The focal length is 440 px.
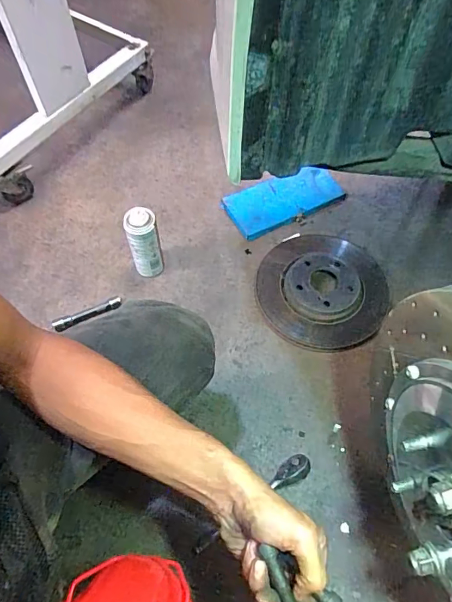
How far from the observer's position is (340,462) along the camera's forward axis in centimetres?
79.1

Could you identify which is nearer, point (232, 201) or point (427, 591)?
point (427, 591)

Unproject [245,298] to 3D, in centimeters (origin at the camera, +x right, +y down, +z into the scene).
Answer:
(4.3, -0.4, 97.3)

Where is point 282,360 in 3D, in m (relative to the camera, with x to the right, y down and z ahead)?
(0.117, 0.124, 0.896)

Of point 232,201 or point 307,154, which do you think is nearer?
point 307,154

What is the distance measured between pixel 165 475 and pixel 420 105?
513 millimetres

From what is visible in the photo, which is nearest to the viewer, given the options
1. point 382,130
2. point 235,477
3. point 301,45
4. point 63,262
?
point 235,477

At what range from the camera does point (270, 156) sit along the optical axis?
0.556 metres

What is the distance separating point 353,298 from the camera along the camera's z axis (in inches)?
36.61

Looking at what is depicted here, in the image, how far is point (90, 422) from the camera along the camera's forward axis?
404 millimetres

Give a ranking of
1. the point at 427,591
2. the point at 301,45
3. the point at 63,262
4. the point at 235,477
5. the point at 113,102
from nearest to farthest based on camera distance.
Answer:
the point at 235,477 < the point at 301,45 < the point at 427,591 < the point at 63,262 < the point at 113,102

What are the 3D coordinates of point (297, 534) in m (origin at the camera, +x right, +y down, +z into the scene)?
(0.056, 0.186, 0.333)

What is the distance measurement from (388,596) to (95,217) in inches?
38.79

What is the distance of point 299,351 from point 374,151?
441 mm

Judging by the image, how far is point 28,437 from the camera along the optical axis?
459mm

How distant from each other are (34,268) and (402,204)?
0.917 metres

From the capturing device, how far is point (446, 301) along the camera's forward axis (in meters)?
0.357

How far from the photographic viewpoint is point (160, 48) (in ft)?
4.956

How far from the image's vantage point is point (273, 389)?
0.865 meters

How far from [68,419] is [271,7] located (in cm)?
40.8

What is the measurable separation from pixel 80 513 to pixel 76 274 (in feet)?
1.683

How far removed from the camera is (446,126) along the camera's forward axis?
0.564 metres

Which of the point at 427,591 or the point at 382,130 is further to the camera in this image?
the point at 427,591
